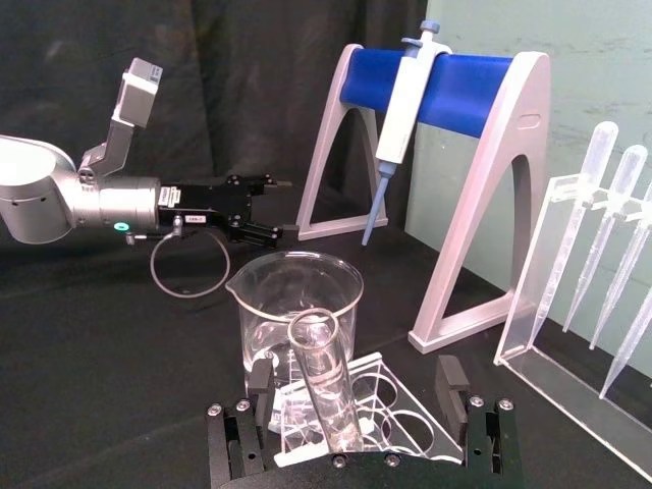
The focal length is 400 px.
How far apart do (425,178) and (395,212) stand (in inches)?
4.64

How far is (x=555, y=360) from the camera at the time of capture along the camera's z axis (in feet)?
1.310

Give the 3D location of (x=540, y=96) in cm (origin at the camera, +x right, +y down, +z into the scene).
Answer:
(17.8, -12.3, 32.9)

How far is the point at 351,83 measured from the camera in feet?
1.742

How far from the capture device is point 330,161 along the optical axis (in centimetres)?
101.0

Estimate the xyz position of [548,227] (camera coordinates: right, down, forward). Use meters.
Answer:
(0.181, -0.014, 0.322)

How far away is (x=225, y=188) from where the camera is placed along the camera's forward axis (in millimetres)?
455

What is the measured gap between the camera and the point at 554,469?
298 mm

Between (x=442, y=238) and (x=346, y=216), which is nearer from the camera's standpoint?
(x=346, y=216)

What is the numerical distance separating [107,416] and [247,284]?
161mm

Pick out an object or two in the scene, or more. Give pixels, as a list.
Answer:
- test tube (323, 371)

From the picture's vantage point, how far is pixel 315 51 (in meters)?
0.869

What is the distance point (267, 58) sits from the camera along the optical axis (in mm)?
835

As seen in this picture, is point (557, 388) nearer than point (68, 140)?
Yes

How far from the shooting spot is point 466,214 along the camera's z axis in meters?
0.355

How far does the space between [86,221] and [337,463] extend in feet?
1.291

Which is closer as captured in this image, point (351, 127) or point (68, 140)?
point (68, 140)

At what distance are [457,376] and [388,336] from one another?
0.960ft
